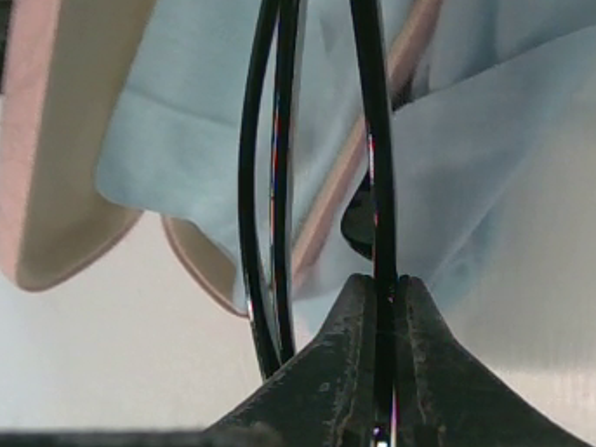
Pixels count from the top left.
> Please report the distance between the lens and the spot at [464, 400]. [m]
0.085
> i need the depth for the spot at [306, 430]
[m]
0.078
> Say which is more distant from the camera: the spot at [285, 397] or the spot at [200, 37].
spot at [200, 37]
